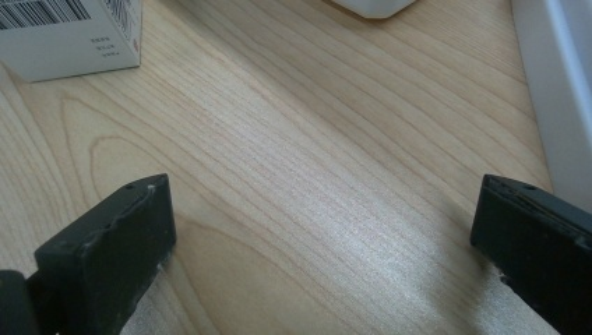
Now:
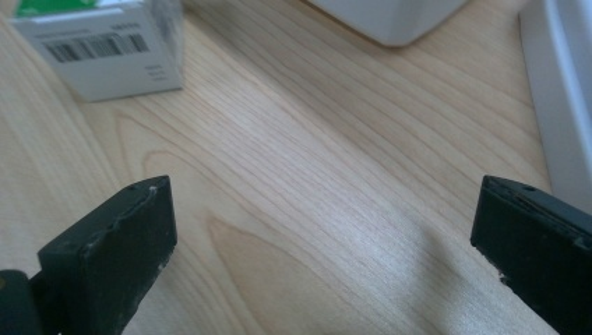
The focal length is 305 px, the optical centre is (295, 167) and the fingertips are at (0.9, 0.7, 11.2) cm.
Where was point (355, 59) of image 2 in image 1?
[333, 33]
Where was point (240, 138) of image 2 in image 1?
[203, 121]
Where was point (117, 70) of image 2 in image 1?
[58, 43]
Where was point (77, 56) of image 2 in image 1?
[3, 24]
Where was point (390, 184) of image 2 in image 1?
[371, 170]
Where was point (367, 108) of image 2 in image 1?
[346, 86]
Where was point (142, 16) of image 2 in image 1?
out of view
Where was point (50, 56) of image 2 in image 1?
out of view
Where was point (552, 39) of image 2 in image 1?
[547, 11]
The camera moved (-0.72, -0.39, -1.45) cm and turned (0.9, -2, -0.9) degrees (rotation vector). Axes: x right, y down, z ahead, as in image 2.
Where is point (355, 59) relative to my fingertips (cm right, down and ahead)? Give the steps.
Match in image 1: (333, 33)
Lens distortion: small
Corrected for the turn = (333, 33) rotated by (-0.9, 2, 0.9) degrees = (346, 39)
Shift in y = 39 - 59 = -20 px
Pixels from centre = 39 - 167 = -128 px
Depth = (focal length × move down - pixels from centre × move ahead) / shift = (305 × (-0.39) - (-128) × (-1.45)) / (-20) = (-118.95 - 185.6) / (-20) = -304.55 / (-20) = 15.2 cm
Right of the camera = (x - centre x) × depth / focal length = (355 - 295) × 15.2 / 305 = 3.0 cm
Down from the camera = (y - centre y) × depth / focal length = (59 - 167) × 15.2 / 305 = -5.4 cm
Offset = (right, down, depth) - fingertips = (3.0, -5.4, 15.2) - (0.9, 0.7, 11.2) = (2.1, -6.1, 4.0) cm
Between the fingers? no
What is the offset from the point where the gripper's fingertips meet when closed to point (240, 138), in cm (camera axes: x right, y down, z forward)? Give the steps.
Match in image 1: (203, 121)
Lens distortion: small
Corrected for the turn = (203, 121) rotated by (-0.9, 2, 0.9) degrees = (215, 125)
Shift in x = 215 - 240 = -25 px
Pixels from centre = 215 - 295 = -80 px
Depth = (focal length × move right - pixels from centre × move ahead) / shift = (305 × (-0.72) - (-80) × (-1.45)) / (-25) = (-219.6 - 116) / (-25) = -335.6 / (-25) = 13.4 cm
Right of the camera = (x - centre x) × depth / focal length = (240 - 295) × 13.4 / 305 = -2.4 cm
Down from the camera = (y - centre y) × depth / focal length = (138 - 167) × 13.4 / 305 = -1.3 cm
Offset = (right, down, depth) - fingertips = (-2.4, -1.3, 13.4) - (0.9, 0.7, 11.2) = (-3.3, -2.0, 2.2) cm
Between the fingers? no
